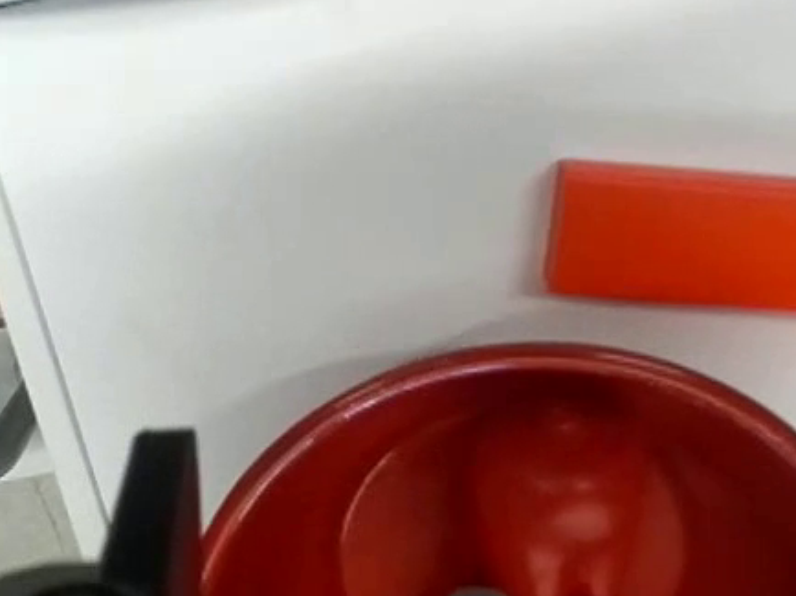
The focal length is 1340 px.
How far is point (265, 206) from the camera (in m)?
0.317
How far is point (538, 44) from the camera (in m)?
0.299
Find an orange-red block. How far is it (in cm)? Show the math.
Location: (668, 235)
Endpoints: (757, 308), (767, 177)
Apparent size = √((767 - 757)² + (308 - 177)²) = 131 px
Physical size ≈ 3.0 cm
Depth = focal length × physical size / apparent size = 1340 × 3.0 / 131 = 30.7 cm
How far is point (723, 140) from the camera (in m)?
0.305
